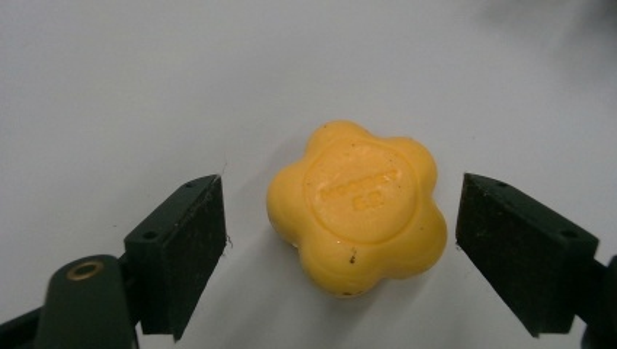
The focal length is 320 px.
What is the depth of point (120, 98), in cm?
16.6
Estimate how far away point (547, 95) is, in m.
0.17
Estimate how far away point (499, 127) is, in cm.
15.8
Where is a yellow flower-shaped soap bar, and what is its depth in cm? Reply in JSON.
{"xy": [354, 213], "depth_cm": 10.4}
